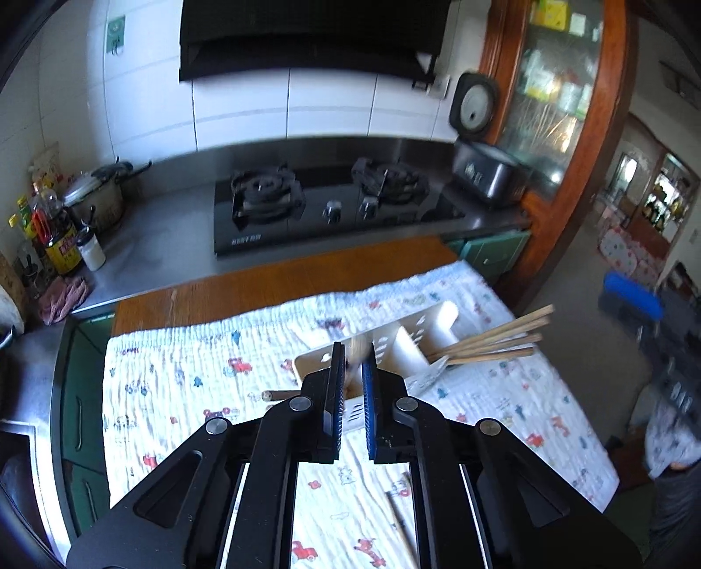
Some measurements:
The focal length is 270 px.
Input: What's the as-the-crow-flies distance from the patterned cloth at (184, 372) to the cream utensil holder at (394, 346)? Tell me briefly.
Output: 32.0 cm or so.
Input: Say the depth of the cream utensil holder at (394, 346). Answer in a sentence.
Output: It's 32.0 cm away.
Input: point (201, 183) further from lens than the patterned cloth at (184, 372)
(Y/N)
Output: Y
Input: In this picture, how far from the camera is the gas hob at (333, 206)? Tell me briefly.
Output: Close to 69.4 cm.
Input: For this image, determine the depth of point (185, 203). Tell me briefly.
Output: Close to 70.1 cm.
